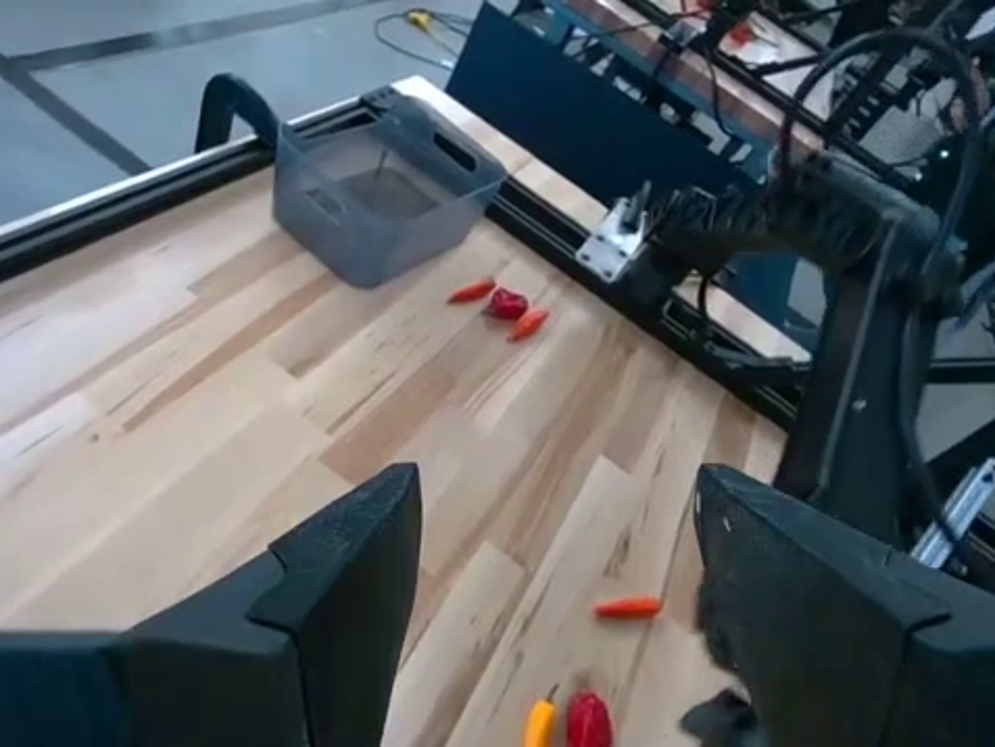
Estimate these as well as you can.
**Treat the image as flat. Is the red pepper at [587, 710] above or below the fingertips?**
below

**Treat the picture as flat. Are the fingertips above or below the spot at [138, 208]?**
below

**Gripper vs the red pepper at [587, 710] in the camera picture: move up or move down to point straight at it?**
down

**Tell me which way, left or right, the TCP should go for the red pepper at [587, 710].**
right

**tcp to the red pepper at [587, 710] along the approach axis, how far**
roughly 0.227 metres

